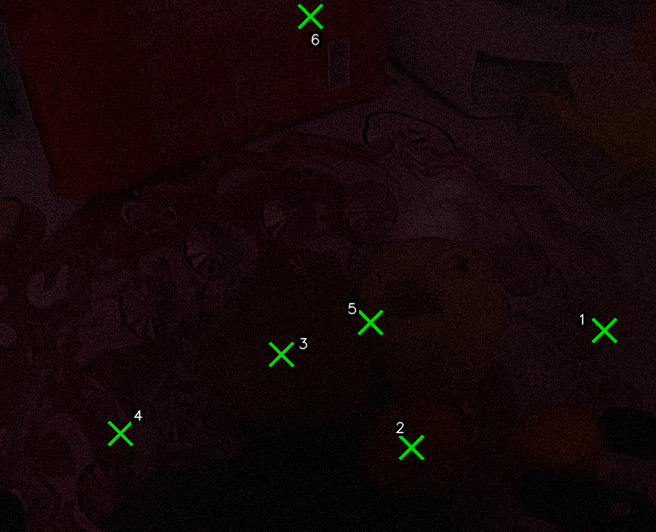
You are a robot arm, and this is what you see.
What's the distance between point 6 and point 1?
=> 263 mm
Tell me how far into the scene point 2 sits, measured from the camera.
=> 174 mm
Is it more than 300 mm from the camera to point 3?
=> no
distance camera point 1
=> 212 mm
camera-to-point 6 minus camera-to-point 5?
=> 113 mm
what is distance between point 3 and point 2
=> 61 mm
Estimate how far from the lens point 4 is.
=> 166 mm
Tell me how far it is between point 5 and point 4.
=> 109 mm
